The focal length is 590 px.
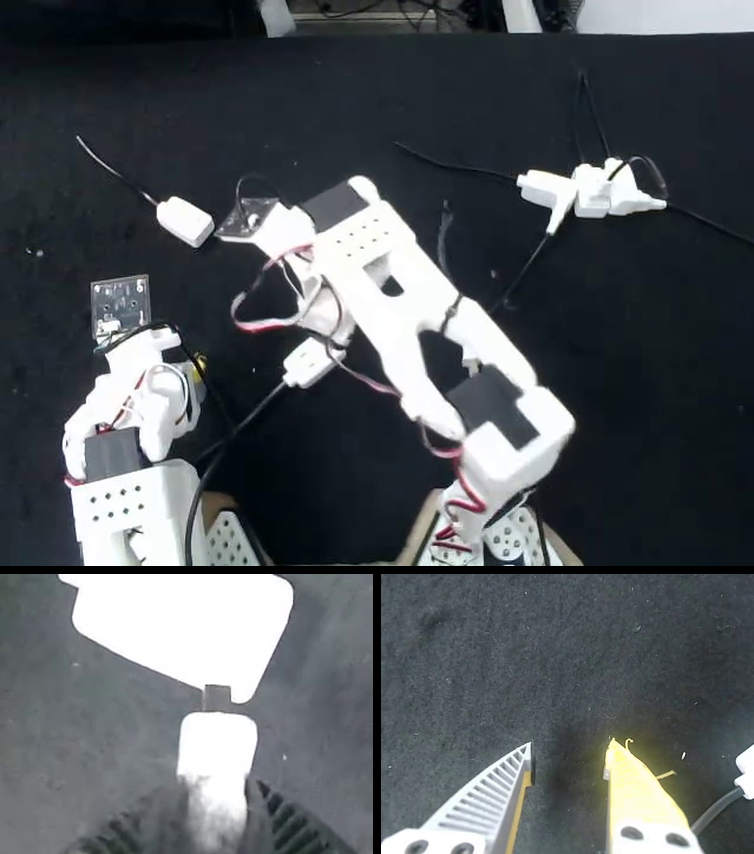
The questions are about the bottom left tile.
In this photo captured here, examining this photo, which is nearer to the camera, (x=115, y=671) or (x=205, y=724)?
(x=205, y=724)

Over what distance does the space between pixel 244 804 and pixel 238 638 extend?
41 millimetres

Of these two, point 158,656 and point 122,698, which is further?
point 122,698

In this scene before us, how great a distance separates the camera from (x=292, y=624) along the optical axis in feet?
0.515

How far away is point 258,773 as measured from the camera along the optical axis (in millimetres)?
186

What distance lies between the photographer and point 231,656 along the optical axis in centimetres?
14.3

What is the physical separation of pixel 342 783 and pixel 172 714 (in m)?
0.057

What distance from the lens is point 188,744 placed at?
12.7 cm

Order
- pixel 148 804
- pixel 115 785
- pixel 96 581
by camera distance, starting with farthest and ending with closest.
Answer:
1. pixel 115 785
2. pixel 96 581
3. pixel 148 804

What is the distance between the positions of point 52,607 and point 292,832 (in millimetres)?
94

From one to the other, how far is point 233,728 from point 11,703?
90 mm

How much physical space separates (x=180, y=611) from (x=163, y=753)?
0.197 feet

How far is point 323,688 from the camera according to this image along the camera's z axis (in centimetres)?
16.6

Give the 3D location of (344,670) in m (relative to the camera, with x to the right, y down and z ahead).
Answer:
(0.044, -0.012, 0.161)

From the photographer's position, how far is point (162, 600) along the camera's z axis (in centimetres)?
14.2

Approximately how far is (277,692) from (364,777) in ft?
0.130

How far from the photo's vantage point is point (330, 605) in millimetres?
152

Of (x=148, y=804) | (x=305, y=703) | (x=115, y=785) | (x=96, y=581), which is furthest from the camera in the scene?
(x=115, y=785)

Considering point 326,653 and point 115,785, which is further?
point 115,785

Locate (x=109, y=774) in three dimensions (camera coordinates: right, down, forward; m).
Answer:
(-0.025, 0.020, 0.198)

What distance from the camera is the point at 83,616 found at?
0.489ft

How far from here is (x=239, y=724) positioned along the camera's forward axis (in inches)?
4.95

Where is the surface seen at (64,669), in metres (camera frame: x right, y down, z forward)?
(-0.035, -0.013, 0.178)
